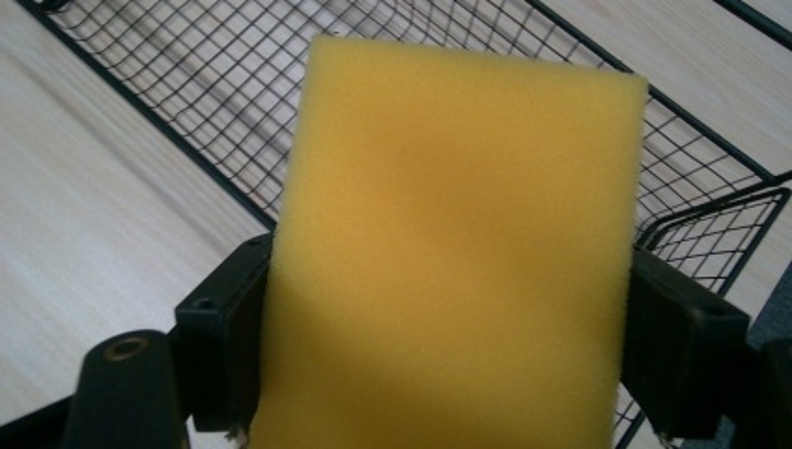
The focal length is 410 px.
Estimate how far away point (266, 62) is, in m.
0.246
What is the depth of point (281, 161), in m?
0.233
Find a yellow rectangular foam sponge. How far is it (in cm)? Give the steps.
Pixel: (449, 253)
Edge pixels: (275, 239), (629, 283)
Apparent size = sqrt((629 - 275)^2 + (283 - 239)^2) = 357 px
Actual size ≈ 6.3 cm
Depth = focal length * actual size / apparent size = 410 * 6.3 / 357 = 7.2 cm
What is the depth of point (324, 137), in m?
0.071
